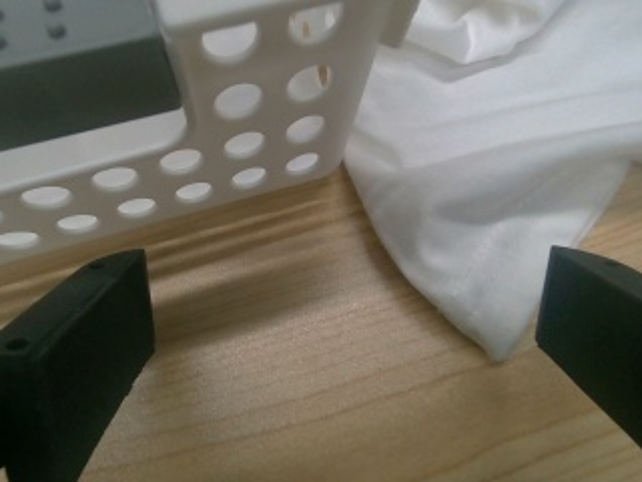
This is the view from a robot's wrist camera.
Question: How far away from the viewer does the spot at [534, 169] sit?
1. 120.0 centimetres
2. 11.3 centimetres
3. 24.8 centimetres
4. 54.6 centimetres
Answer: 2.

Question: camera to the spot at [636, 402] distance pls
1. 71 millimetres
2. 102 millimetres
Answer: 1.

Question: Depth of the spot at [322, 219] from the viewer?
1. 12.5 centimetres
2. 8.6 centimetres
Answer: 1.

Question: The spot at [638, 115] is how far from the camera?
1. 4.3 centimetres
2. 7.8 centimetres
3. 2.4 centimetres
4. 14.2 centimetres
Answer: 4.

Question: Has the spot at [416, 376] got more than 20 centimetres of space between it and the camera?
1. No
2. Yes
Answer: 1.

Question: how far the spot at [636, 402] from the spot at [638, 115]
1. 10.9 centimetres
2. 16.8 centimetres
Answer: 1.

